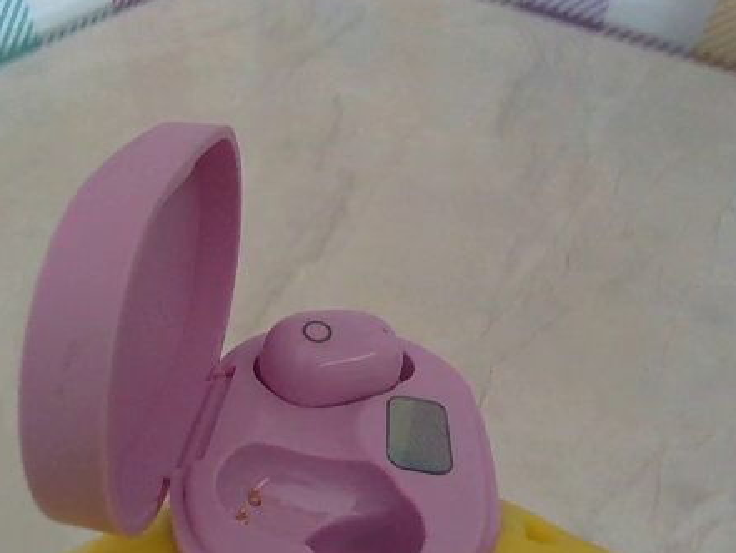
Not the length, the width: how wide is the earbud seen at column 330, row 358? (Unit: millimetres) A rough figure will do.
21 millimetres
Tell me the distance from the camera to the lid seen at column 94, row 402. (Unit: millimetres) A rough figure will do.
59 millimetres
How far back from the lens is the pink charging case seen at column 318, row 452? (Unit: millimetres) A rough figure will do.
83 millimetres
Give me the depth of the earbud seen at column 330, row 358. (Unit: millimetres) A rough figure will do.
91 millimetres
